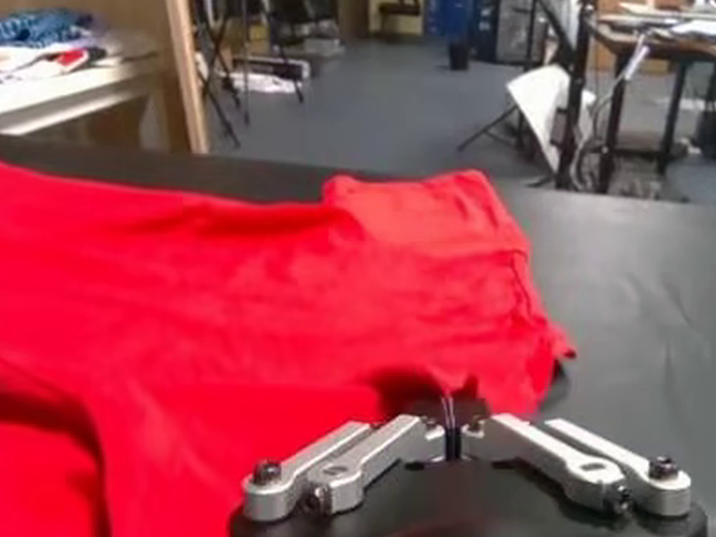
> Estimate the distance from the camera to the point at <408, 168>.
The camera is 10.2 feet from the point at <408, 168>.
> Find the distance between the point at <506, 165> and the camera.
10.2 feet from the camera.
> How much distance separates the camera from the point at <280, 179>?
Roughly 1.8 feet from the viewpoint.
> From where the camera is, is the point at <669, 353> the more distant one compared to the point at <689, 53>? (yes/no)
No
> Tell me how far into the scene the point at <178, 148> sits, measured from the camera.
4.1 feet.
